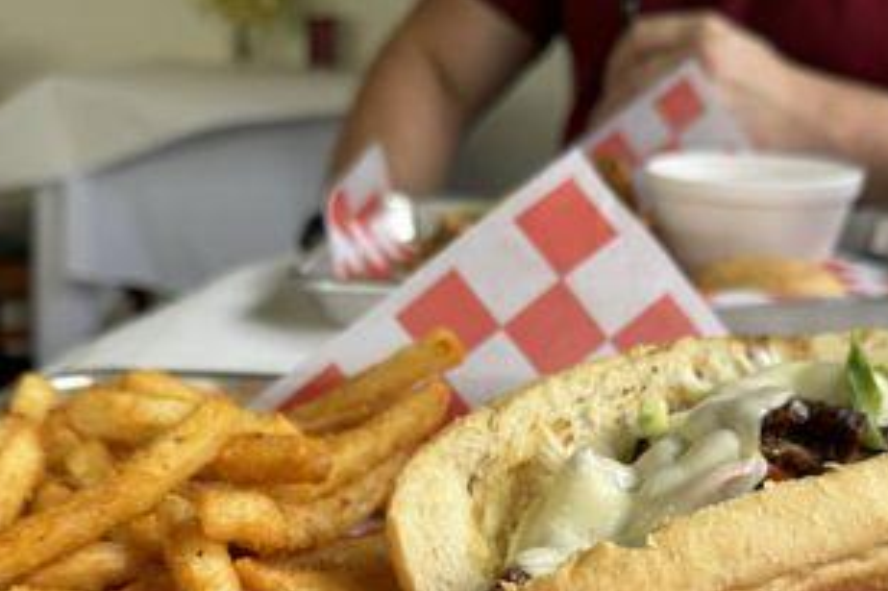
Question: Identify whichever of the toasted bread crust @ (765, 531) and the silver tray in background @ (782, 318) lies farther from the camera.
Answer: The silver tray in background is the more distant one.

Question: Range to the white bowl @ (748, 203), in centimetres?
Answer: Looks like 81 cm.

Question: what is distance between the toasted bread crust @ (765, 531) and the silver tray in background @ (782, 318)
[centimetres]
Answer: Close to 24 cm.

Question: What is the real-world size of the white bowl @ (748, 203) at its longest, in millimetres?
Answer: Probably 82 mm.

